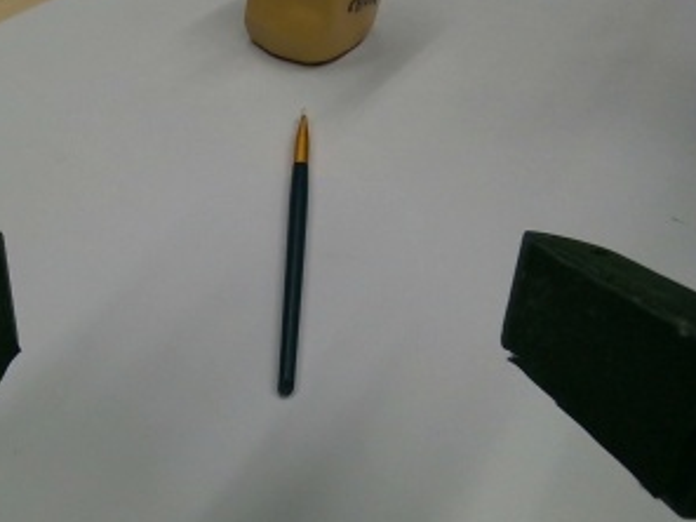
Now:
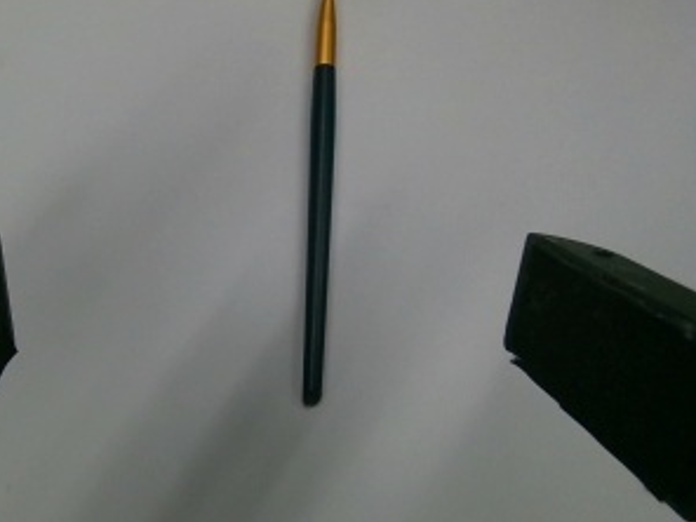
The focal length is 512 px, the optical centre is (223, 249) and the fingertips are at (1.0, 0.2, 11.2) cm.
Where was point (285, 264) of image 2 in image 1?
[264, 291]
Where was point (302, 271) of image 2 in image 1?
[279, 296]
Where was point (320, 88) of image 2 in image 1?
[297, 177]
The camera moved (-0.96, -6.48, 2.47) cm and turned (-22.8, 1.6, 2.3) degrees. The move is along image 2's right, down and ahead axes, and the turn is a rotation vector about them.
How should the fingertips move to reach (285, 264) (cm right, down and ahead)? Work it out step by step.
In image 1: (264, 291)
Lens distortion: small
With the camera's turn undone = (264, 291) rotated by (22.8, -1.6, -2.3) degrees = (249, 80)
Parallax in y = 80 - 264 = -184 px
Pixels from centre = 80 - 249 = -169 px
Depth = (focal length · move down - pixels from centre · move ahead) / parallax = (512 · (-6.48) - (-169) · 2.47) / (-184) = (-3317.76 - (-417.43)) / (-184) = -2900.33 / (-184) = 15.8 cm
Right of the camera = (x - centre x) · depth / focal length = (285 - 223) · 15.8 / 512 = 1.9 cm
Down from the camera = (y - centre y) · depth / focal length = (264 - 249) · 15.8 / 512 = 0.5 cm
Offset = (right, down, depth) - fingertips = (1.9, 0.5, 15.8) - (1.0, 0.2, 11.2) = (0.9, 0.3, 4.6) cm
Would closing now pinch that exact spot? no
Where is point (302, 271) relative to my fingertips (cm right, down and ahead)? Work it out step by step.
In image 1: (279, 296)
Lens distortion: small
With the camera's turn undone = (279, 296) rotated by (22.8, -1.6, -2.3) degrees = (264, 85)
Parallax in y = 85 - 271 = -186 px
Pixels from centre = 85 - 249 = -164 px
Depth = (focal length · move down - pixels from centre · move ahead) / parallax = (512 · (-6.48) - (-164) · 2.47) / (-186) = (-3317.76 - (-405.08)) / (-186) = -2912.68 / (-186) = 15.7 cm
Right of the camera = (x - centre x) · depth / focal length = (302 - 223) · 15.7 / 512 = 2.4 cm
Down from the camera = (y - centre y) · depth / focal length = (271 - 249) · 15.7 / 512 = 0.7 cm
Offset = (right, down, depth) - fingertips = (2.4, 0.7, 15.7) - (1.0, 0.2, 11.2) = (1.4, 0.5, 4.5) cm
Would closing now pinch that exact spot? no
